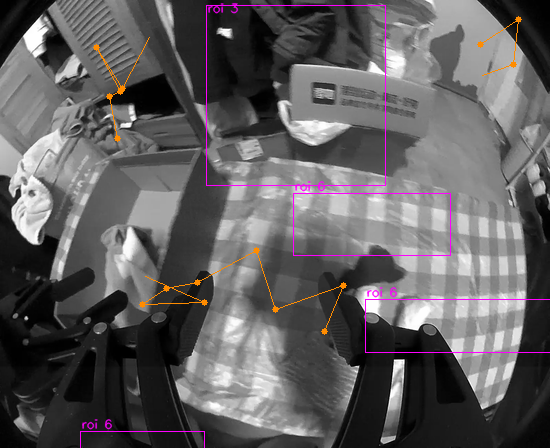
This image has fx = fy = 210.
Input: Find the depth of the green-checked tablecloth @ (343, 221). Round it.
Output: Its depth is about 29 centimeters.
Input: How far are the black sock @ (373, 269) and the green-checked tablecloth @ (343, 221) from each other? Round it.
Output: The distance is about 9 centimeters.
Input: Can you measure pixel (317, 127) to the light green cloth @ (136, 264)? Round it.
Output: Somewhere around 45 centimeters.
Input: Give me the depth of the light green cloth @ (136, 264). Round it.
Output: Roughly 27 centimeters.
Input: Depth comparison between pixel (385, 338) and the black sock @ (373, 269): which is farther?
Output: Looks like the black sock @ (373, 269).
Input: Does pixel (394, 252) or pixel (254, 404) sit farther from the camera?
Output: Probably pixel (394, 252).
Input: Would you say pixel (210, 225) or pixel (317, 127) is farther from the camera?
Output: That would be pixel (317, 127).
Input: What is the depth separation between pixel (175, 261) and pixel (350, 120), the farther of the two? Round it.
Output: Pixel (350, 120) is farther by 20 centimeters.
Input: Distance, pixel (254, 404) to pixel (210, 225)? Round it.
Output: Just about 26 centimeters.
